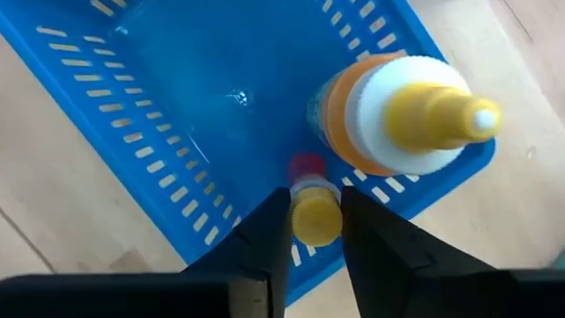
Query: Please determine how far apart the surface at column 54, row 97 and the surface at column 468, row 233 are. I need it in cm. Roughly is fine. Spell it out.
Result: twenty centimetres
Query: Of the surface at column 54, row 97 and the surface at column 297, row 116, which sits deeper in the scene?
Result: the surface at column 297, row 116
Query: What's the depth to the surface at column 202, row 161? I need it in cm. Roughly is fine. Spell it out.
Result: seventeen centimetres
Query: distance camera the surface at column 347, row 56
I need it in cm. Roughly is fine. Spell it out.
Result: sixteen centimetres
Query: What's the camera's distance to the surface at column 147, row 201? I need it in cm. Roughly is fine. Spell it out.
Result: twelve centimetres
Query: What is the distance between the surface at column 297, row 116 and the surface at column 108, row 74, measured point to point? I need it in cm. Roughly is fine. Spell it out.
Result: nine centimetres
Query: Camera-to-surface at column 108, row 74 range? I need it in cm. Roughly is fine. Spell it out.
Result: fourteen centimetres
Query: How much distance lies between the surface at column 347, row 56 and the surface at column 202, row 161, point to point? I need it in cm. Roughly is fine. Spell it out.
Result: nine centimetres
